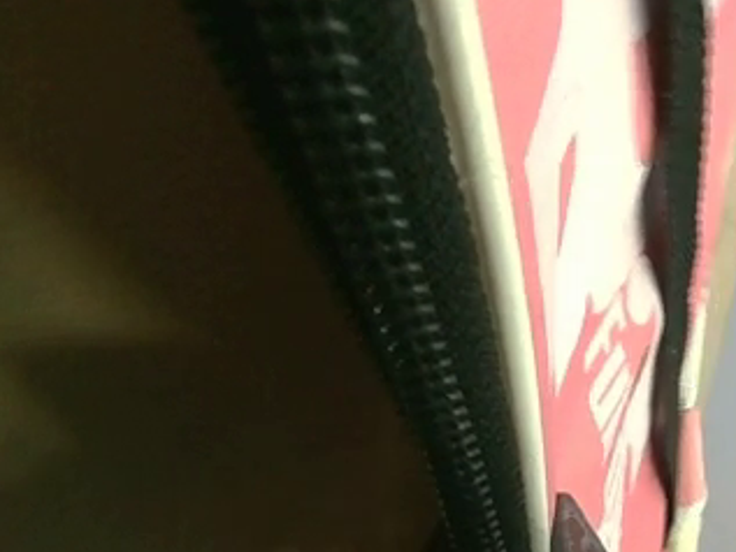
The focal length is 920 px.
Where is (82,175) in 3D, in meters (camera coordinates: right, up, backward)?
(-0.027, 0.009, -0.096)

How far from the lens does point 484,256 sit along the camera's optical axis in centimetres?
7.7

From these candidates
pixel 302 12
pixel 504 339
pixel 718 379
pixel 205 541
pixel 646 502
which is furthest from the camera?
pixel 718 379

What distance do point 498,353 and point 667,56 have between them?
97mm

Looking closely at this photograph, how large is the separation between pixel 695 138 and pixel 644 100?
25mm

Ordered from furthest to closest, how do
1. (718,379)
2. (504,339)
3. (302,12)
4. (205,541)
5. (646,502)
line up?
1. (718,379)
2. (646,502)
3. (205,541)
4. (504,339)
5. (302,12)

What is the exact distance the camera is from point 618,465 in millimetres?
206

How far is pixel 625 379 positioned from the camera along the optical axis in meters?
0.190

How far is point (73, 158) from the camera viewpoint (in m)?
0.094

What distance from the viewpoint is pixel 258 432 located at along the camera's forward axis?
0.127 meters

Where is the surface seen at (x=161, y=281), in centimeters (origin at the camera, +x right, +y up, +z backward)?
(-2.2, -0.1, -10.7)

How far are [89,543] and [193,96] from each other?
0.169ft

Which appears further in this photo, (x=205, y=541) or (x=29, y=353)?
(x=205, y=541)

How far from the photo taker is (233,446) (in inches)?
4.87

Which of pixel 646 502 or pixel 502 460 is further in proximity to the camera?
pixel 646 502

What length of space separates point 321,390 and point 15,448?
0.160ft

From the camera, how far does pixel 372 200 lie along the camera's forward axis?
6.3 centimetres

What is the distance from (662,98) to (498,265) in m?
0.097

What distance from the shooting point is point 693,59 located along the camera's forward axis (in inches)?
6.27

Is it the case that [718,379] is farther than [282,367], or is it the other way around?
[718,379]

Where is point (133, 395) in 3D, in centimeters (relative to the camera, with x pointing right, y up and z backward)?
(-2.6, -1.4, -10.8)

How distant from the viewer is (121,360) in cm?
10.6
